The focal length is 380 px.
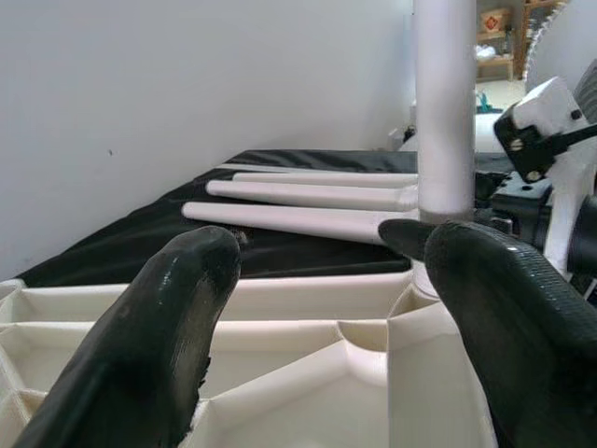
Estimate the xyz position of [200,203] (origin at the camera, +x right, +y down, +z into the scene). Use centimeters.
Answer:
(-17.6, -3.2, 65.8)

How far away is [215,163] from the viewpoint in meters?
0.81

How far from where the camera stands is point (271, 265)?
18.71 inches

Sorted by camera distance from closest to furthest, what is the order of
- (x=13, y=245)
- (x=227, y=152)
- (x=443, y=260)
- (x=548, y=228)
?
1. (x=443, y=260)
2. (x=548, y=228)
3. (x=13, y=245)
4. (x=227, y=152)

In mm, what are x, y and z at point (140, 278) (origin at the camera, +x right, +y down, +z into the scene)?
(-30, 10, 70)

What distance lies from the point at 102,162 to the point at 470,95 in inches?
22.61

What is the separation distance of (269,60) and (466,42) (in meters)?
0.71

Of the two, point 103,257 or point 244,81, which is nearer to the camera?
point 103,257

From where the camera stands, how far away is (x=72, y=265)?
558 mm

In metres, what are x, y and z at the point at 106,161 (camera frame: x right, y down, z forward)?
(-0.318, -0.100, 0.618)

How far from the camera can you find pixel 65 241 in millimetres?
577

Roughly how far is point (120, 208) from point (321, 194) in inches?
13.98

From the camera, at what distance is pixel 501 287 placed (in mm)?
70

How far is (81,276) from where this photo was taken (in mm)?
531

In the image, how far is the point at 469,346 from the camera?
0.276ft

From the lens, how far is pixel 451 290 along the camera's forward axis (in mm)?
91

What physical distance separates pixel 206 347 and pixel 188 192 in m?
0.69

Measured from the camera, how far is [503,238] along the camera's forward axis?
0.252 ft

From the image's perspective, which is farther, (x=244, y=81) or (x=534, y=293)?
(x=244, y=81)

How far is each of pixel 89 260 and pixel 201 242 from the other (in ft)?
1.86

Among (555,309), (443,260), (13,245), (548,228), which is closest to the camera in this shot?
(555,309)

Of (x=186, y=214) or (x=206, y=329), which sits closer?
(x=206, y=329)
